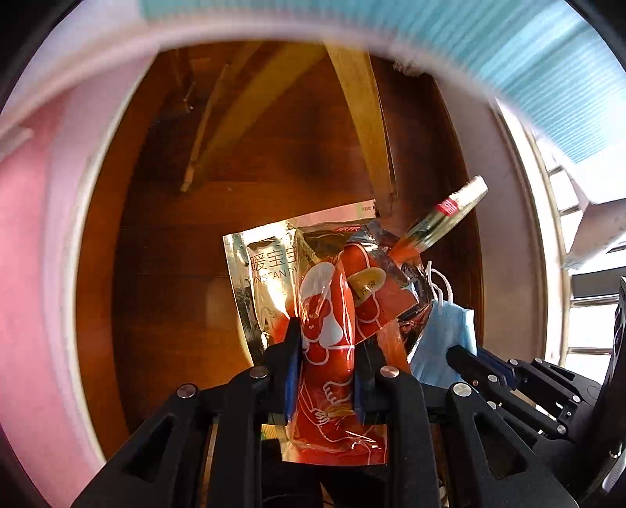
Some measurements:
Comparing the point at (142, 290) and the point at (463, 158), the smaller distance from the camera belongs to the point at (142, 290).
The camera's distance to the point at (518, 313) comes out to 0.439 m.
The camera's distance to the point at (467, 167) comes out to 0.633 m.
The point at (190, 419) sits 0.053 m from the camera.
Comparing how far the point at (328, 73) and the point at (420, 231) are from the camera, the nearer is the point at (420, 231).
The real-world distance between the point at (467, 167) and the point at (190, 419) is approximately 0.859 m.
The point at (518, 313) and the point at (142, 290) sit about 0.900 m from each other.
